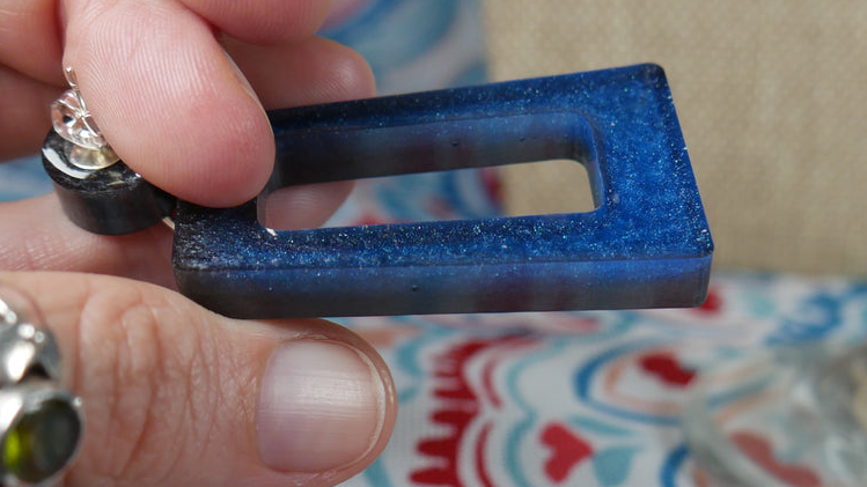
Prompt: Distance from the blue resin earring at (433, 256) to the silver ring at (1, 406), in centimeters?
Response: That's roughly 4.1 cm.

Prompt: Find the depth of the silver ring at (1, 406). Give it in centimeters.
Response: It's roughly 12.7 cm from the lens.

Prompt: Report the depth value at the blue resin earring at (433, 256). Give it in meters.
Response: Depth: 0.144 m.

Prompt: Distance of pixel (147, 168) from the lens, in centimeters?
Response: It's 15.5 cm away.

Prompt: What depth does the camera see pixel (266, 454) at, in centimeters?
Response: About 14.7 cm from the camera.

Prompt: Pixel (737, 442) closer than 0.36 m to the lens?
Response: Yes

